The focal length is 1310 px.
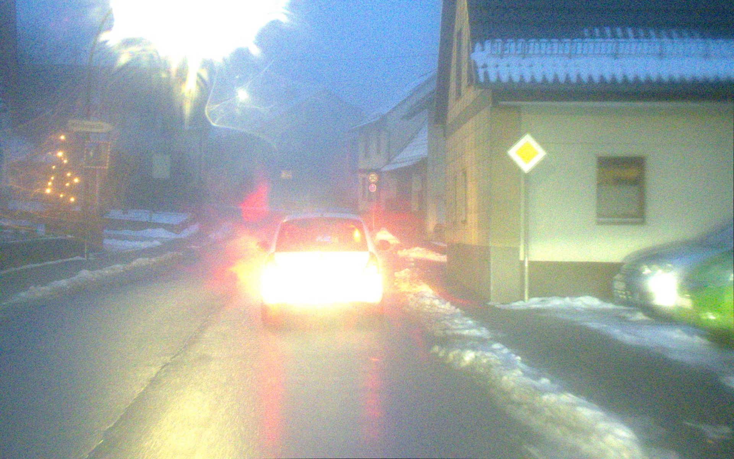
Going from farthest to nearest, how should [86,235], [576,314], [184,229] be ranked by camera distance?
1. [184,229]
2. [86,235]
3. [576,314]

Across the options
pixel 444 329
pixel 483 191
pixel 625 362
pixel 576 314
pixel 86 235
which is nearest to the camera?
pixel 625 362

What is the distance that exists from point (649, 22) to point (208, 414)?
12043mm

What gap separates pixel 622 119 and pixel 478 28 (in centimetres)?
419

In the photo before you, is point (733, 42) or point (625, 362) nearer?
point (625, 362)

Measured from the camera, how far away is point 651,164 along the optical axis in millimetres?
19112

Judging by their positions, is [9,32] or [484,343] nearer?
[484,343]

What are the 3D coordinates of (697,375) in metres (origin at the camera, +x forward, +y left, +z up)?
(10.79, -2.74, -1.23)

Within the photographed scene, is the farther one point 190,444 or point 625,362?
point 625,362

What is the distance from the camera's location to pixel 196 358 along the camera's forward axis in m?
13.0

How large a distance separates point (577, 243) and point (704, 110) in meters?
2.68

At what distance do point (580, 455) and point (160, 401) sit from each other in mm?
3798

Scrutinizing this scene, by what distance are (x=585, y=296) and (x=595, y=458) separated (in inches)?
432

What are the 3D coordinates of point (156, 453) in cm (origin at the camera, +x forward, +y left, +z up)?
(813, 129, -141)

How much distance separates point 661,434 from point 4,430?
4.36m

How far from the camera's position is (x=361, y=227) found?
16.1 meters

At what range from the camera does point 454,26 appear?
2531 cm

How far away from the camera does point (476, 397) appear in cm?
1036

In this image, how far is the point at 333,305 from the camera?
629 inches

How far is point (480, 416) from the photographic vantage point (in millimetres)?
9483

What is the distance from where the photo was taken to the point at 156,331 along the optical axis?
625 inches

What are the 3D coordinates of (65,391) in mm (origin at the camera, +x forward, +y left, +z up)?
(11034, 2520, -1393)

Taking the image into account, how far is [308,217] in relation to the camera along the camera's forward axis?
53.8ft
